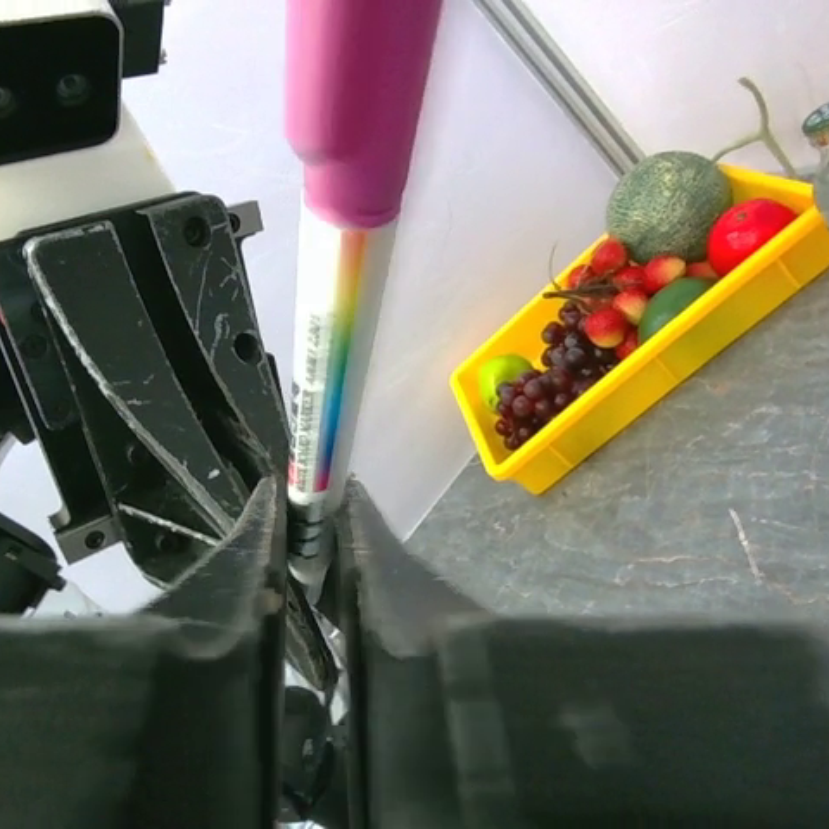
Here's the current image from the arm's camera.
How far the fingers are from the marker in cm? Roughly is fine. ~10 cm
